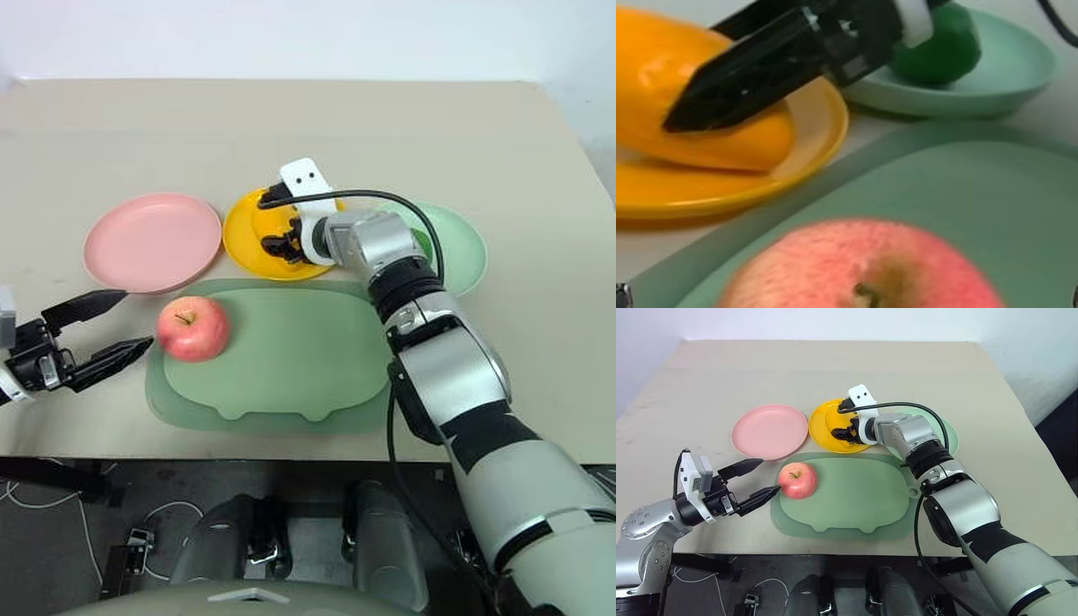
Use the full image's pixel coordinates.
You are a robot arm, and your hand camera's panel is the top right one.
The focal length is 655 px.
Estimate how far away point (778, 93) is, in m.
0.272
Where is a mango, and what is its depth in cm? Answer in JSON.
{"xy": [639, 80], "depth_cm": 26.7}
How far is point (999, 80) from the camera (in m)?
0.401
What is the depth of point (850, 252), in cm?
15.3
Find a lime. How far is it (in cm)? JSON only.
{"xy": [941, 49], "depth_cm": 36.7}
